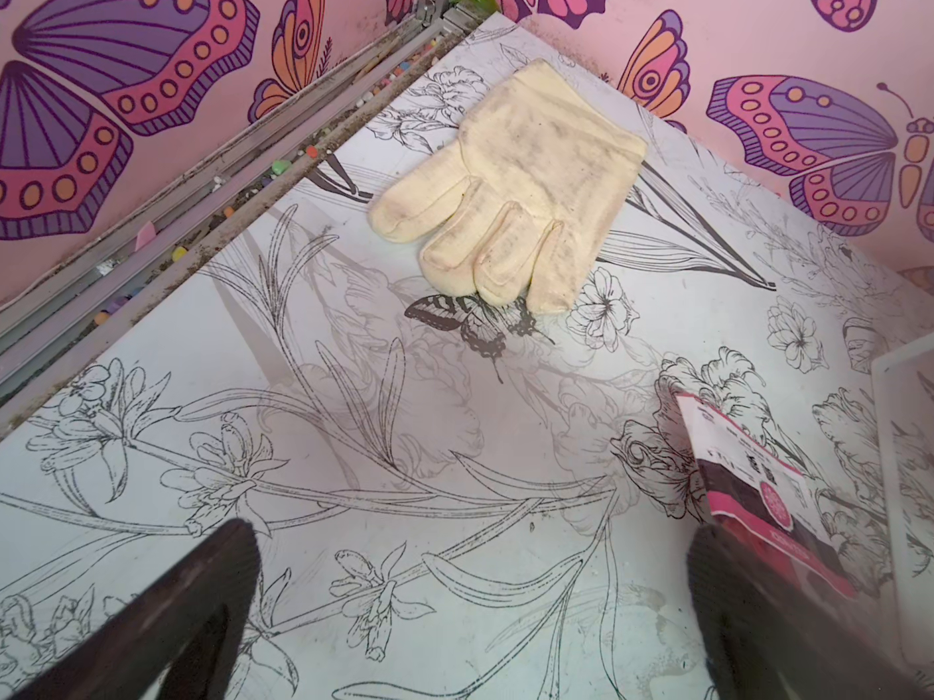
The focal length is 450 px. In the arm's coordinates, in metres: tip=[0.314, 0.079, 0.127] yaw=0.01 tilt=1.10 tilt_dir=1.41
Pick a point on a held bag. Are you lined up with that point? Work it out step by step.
Held bag: at (751, 475)
Spot straight below the gripper: (389, 586)
Error right in the image ≈ 0.193 m
Error up in the image ≈ 0.050 m
Image right, in the arm's axes = (cos(yaw), sin(yaw)) = (cos(0.01), sin(0.01)) = (1.000, 0.010)
Image up, in the arm's axes = (-sin(yaw), cos(yaw)) = (-0.010, 1.000)
Move = error right × image right + error up × image up = 0.193 × (1.000, 0.010) + 0.050 × (-0.010, 1.000) = (0.193, 0.052) m
Goal = tip + move = (0.314, 0.079) + (0.193, 0.052) = (0.507, 0.131) m
Distance to move = √(0.193² + 0.052²) = 0.200 m
Lined up (within 0.02 m)? 0.200 ≥ 0.02, so no
